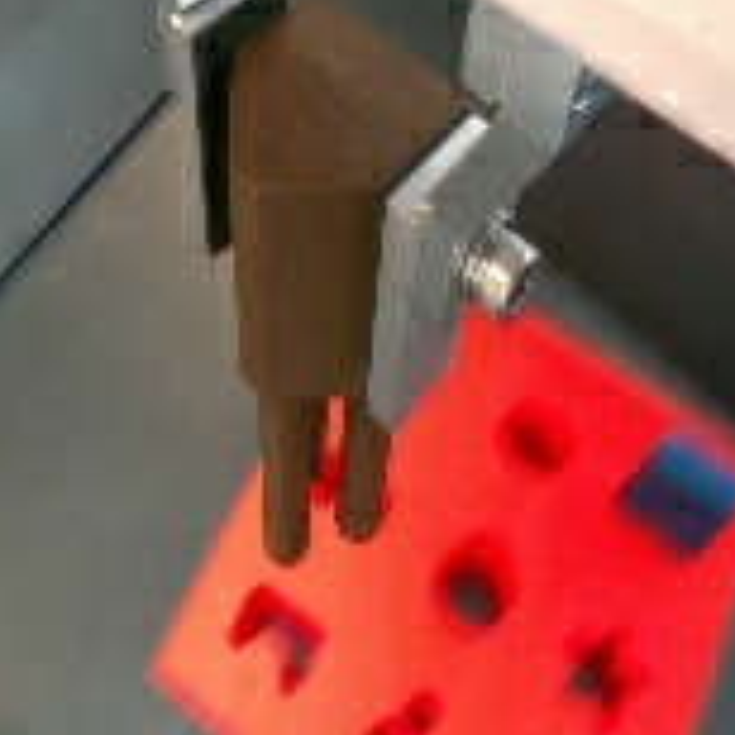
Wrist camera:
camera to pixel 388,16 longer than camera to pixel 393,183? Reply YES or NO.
YES
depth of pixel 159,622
roughly 420mm
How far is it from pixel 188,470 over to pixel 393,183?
roughly 365mm
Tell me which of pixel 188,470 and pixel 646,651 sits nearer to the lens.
pixel 646,651
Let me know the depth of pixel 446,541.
roughly 386mm
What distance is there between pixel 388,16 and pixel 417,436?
roughly 217mm
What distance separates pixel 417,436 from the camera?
roughly 406mm
